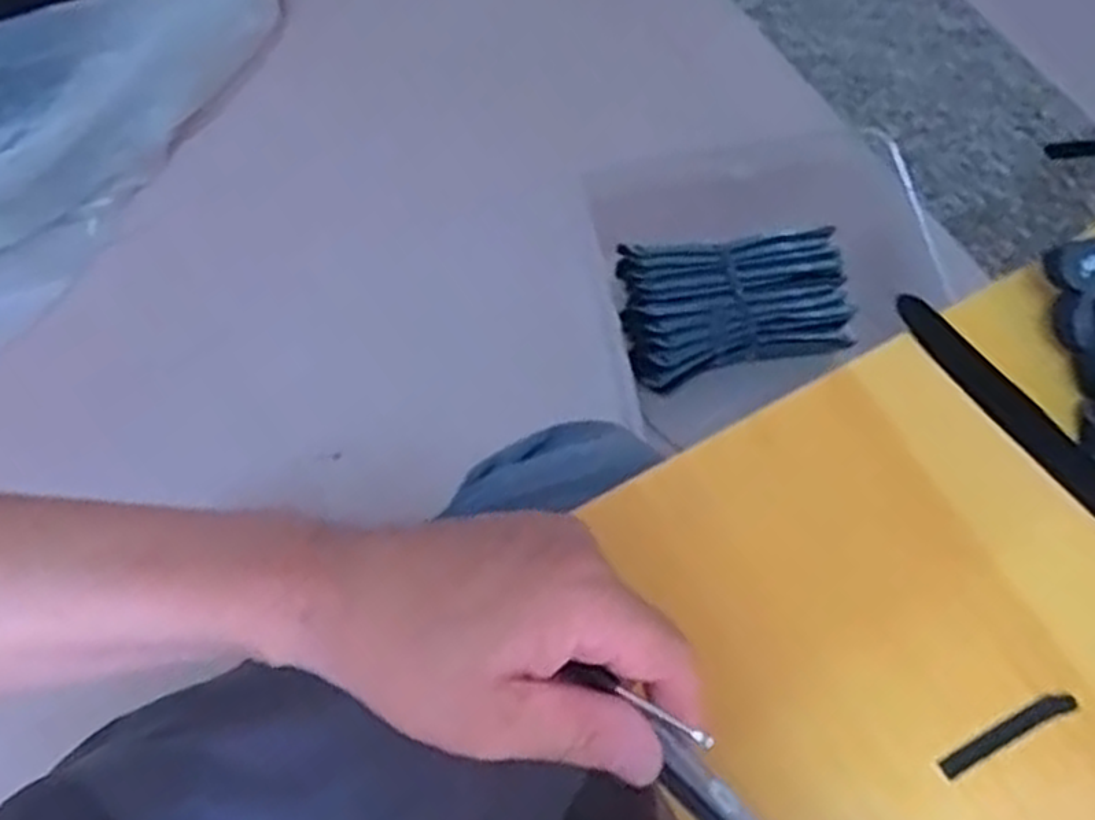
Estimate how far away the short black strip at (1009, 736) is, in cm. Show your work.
Opposite edges: (940, 771), (1072, 696)
Real size ≈ 5.8 cm
Apparent size = √((1072 - 940)² + (771 - 696)²) = 152 px
Focal length ≈ 1030 px
Depth = focal length × real size / apparent size = 1030 × 5.8 / 152 = 39.3 cm
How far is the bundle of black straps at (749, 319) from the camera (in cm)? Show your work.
Opposite edges: (622, 330), (855, 306)
Real size ≈ 21.9 cm
Apparent size = √((855 - 622)² + (330 - 306)²) = 234 px
Depth = focal length × real size / apparent size = 1030 × 21.9 / 234 = 96.4 cm
